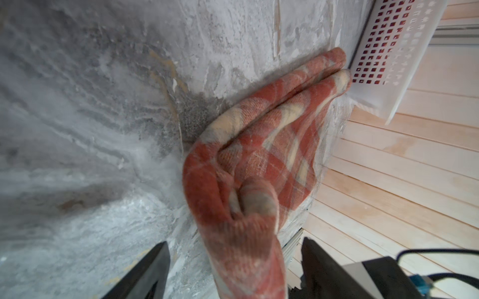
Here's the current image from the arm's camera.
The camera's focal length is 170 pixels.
**Question:** In the tool frame, what is the left/right and up/down move toward the cloth @ (267,151)? No need to be exact. Don't use digits.
**Answer:** Three centimetres right, then one centimetre up

**Question:** Still short of the white basket @ (403,22) after the jaws advance 10 centimetres straight ahead? Answer yes or no.
**Answer:** Yes

**Question:** Left or right: which way must the jaws travel to line up with the white basket @ (403,22)?
**Answer:** Right

**Question:** Determine the axial distance between the fingertips and the cloth @ (267,151). No need to be exact. Don't use digits.
**Answer:** Ten centimetres

